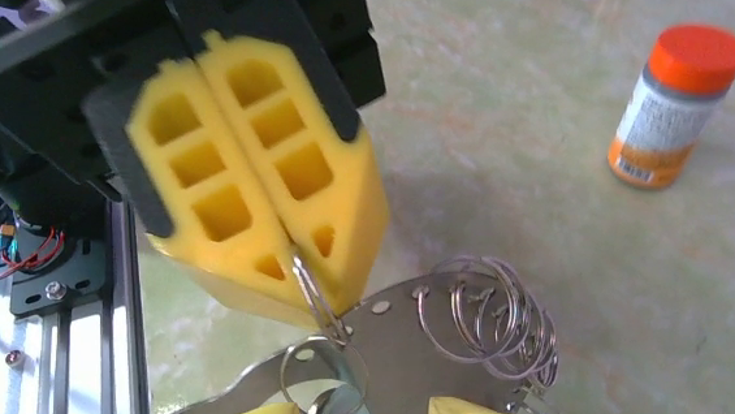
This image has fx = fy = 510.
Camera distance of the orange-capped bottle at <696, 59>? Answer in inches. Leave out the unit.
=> 12.1
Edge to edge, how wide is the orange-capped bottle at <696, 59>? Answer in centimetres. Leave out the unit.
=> 4.9
